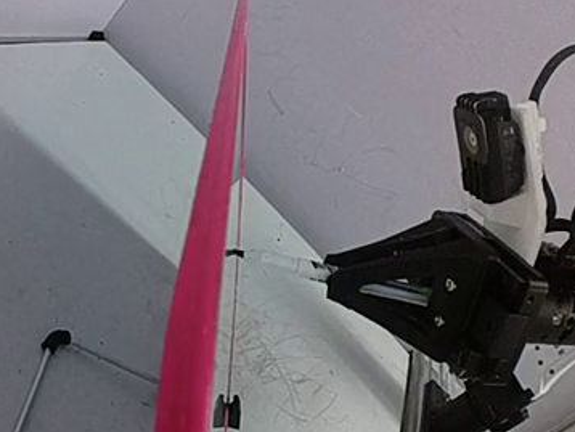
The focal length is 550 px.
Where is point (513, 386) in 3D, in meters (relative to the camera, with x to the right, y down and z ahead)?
(0.292, 0.207, 0.634)

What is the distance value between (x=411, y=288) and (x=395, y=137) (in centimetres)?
54.0

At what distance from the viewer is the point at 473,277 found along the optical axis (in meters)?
0.278

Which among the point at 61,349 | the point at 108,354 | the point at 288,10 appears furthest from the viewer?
the point at 288,10

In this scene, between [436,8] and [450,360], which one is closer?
[450,360]

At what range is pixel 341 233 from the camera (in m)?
0.858

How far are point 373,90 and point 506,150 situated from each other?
558 millimetres

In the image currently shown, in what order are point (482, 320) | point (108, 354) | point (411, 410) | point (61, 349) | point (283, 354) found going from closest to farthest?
point (482, 320) < point (61, 349) < point (108, 354) < point (283, 354) < point (411, 410)

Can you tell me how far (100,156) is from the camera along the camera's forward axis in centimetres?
59.9

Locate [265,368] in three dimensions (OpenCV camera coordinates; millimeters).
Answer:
(-20, 156, 548)

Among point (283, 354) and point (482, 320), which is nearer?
point (482, 320)

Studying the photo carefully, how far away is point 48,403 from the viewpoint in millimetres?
333

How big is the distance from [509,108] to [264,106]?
0.611 meters

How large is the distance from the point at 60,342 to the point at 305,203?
53.7cm

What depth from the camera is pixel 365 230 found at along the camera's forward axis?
2.787ft

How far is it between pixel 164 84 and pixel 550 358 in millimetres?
706

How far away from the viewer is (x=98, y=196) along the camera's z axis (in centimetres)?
54.1

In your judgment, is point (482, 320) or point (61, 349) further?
point (61, 349)

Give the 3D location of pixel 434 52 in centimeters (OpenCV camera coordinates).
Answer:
(22.1, -23.9, 76.8)

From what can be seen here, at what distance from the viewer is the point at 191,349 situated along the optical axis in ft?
0.194

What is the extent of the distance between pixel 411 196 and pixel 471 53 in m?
0.232

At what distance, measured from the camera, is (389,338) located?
83.5cm

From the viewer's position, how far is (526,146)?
0.878ft
